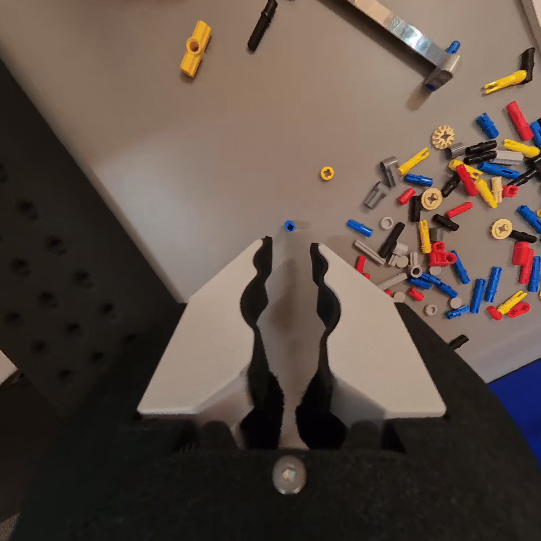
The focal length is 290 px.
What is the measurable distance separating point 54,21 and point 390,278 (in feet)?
0.75

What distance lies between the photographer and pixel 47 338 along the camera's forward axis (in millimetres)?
177

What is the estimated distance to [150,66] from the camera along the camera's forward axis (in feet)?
0.53

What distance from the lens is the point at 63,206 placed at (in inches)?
6.40

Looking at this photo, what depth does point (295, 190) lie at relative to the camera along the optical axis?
17.3 cm

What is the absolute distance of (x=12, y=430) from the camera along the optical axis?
0.24 meters

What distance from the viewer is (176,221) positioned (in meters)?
0.18

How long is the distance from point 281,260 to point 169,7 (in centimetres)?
14.3

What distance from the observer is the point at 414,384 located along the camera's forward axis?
0.07m

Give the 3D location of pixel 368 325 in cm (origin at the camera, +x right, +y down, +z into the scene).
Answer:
(3.0, 1.7, 8.3)

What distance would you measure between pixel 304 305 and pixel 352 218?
64 mm

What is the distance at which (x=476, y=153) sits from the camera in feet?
0.53

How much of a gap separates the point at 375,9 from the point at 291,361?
0.677ft

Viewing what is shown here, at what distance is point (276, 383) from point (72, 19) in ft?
0.77

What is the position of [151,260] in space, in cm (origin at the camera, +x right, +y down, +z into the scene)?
(-7.2, -0.6, 18.6)

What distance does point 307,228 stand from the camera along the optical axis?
0.583 ft

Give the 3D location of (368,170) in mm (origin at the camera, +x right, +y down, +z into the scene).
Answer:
(60, -60, 169)

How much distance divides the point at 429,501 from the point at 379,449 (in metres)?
0.01
